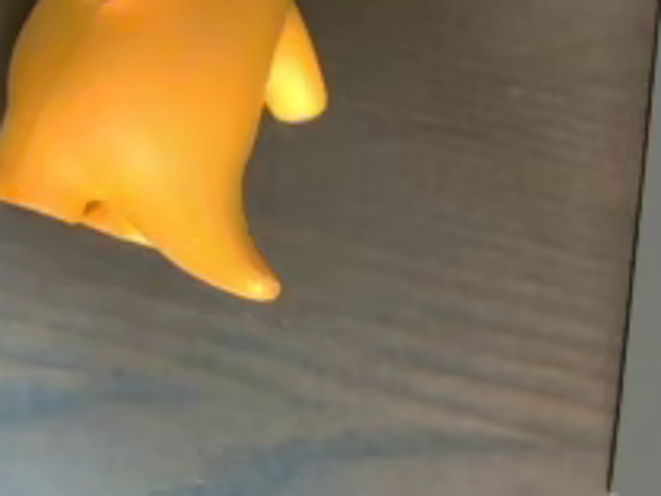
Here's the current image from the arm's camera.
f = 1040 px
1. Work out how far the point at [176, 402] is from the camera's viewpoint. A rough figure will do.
28 cm
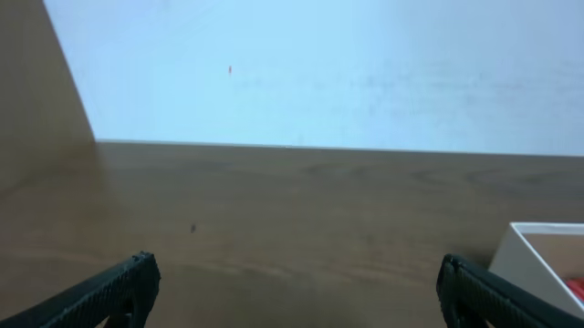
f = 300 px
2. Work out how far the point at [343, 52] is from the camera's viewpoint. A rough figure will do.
54 cm
